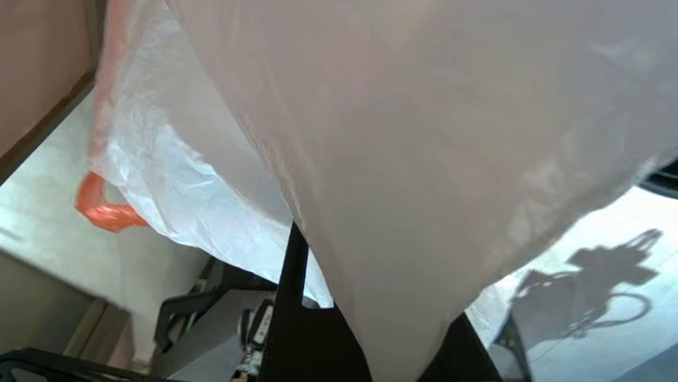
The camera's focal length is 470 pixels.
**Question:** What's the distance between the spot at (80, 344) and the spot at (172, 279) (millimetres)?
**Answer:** It comes to 329 millimetres.

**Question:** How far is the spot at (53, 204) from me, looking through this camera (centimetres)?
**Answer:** I'd estimate 87.2 centimetres.

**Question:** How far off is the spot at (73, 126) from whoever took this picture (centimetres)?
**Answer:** Somewhere near 74.7 centimetres.

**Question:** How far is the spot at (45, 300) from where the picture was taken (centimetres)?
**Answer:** Approximately 105.3 centimetres.

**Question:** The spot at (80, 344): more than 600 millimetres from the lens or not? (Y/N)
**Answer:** Y

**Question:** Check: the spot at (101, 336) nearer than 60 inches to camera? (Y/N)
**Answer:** Y

